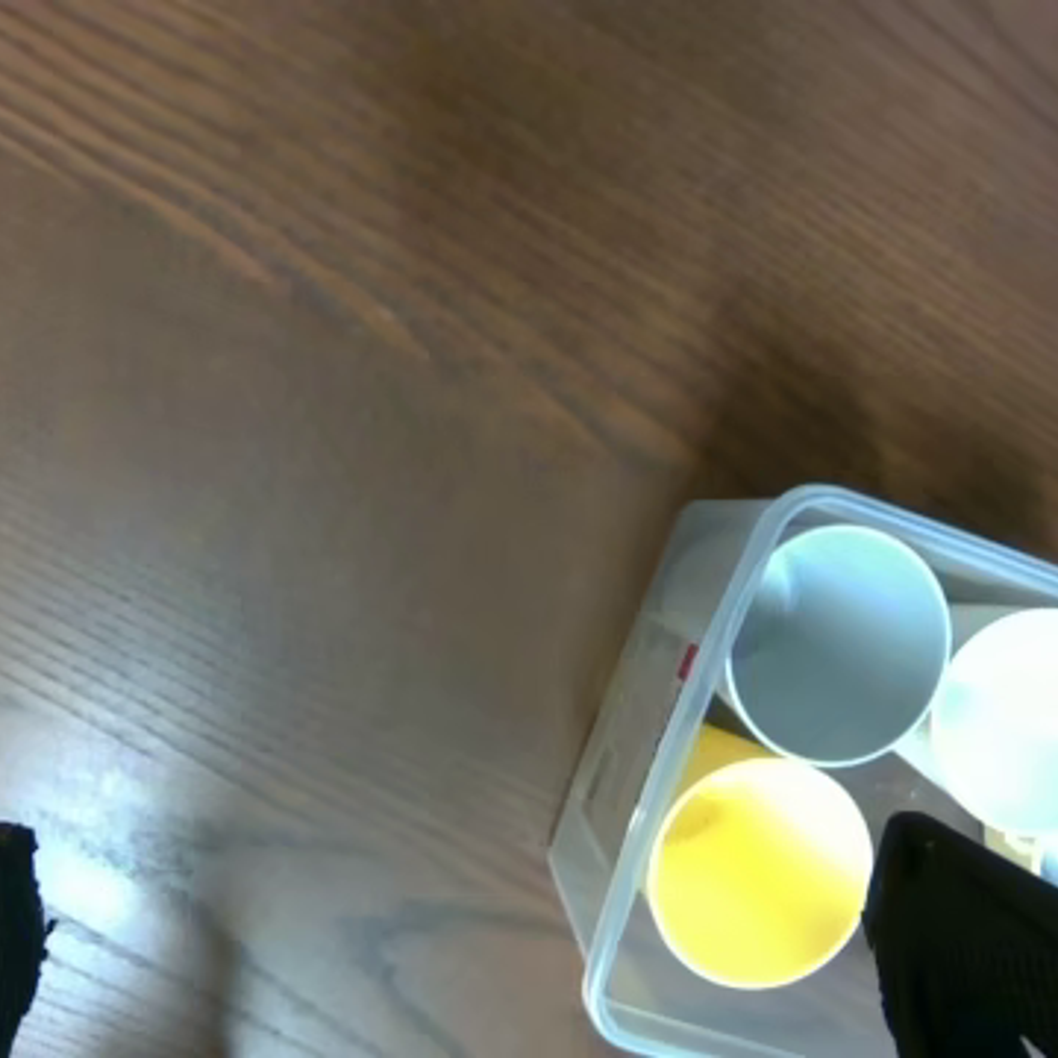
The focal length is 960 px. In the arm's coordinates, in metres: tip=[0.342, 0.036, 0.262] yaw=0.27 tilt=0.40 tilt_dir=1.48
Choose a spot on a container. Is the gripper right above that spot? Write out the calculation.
Container: at (659, 1012)
Where the gripper would land: (327, 559)
Gap right in the image ≈ 0.108 m
Gap up in the image ≈ -0.143 m
Image right, in the arm's axes = (cos(yaw), sin(yaw)) = (cos(0.27), sin(0.27)) = (0.964, 0.267)
Image up, in the arm's axes = (-sin(yaw), cos(yaw)) = (-0.267, 0.964)
Move = gap right × image right + gap up × image up = 0.108 × (0.964, 0.267) + (-0.143) × (-0.267, 0.964) = (0.142, -0.109) m
Goal = tip + move = (0.342, 0.036) + (0.142, -0.109) = (0.484, -0.073) m
Length of the move = √(0.142² + (-0.109)²) = 0.179 m
Lined up (within 0.02 m)? 0.179 ≥ 0.02, so no
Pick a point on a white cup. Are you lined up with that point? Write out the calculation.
White cup: at (1033, 739)
Where the gripper would land: (327, 559)
Gap right in the image ≈ 0.232 m
Gap up in the image ≈ -0.051 m
Image right, in the arm's axes = (cos(yaw), sin(yaw)) = (cos(0.27), sin(0.27)) = (0.964, 0.267)
Image up, in the arm's axes = (-sin(yaw), cos(yaw)) = (-0.267, 0.964)
Move = gap right × image right + gap up × image up = 0.232 × (0.964, 0.267) + (-0.051) × (-0.267, 0.964) = (0.237, 0.013) m
Goal = tip + move = (0.342, 0.036) + (0.237, 0.013) = (0.579, 0.049) m
Length of the move = √(0.237² + 0.013²) = 0.237 m
Lined up (within 0.02 m)? 0.237 ≥ 0.02, so no
